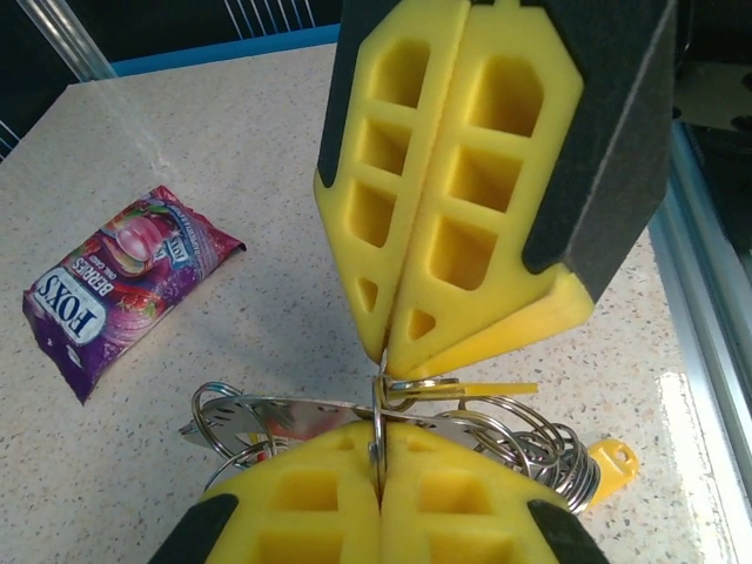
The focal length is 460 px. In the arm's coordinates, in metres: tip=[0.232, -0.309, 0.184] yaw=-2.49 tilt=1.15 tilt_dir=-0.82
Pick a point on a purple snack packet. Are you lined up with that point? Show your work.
Purple snack packet: at (108, 293)
Where the gripper would land, going straight down: (457, 559)
Offset right in the image: about -0.245 m
Offset up in the image: about 0.175 m
Image right, in the arm's axes = (cos(yaw), sin(yaw)) = (cos(-2.49), sin(-2.49)) = (-0.795, -0.606)
Image up, in the arm's axes = (-sin(yaw), cos(yaw)) = (0.606, -0.795)
Move = offset right * image right + offset up * image up = -0.245 * (-0.795, -0.606) + 0.175 * (0.606, -0.795) = (0.301, 0.009) m
New position = tip + move = (0.232, -0.309) + (0.301, 0.009) = (0.533, -0.300) m
Distance to move = sqrt(0.301^2 + 0.009^2) = 0.301 m
Lined up (within 0.02 m)? 0.301 >= 0.02, so no
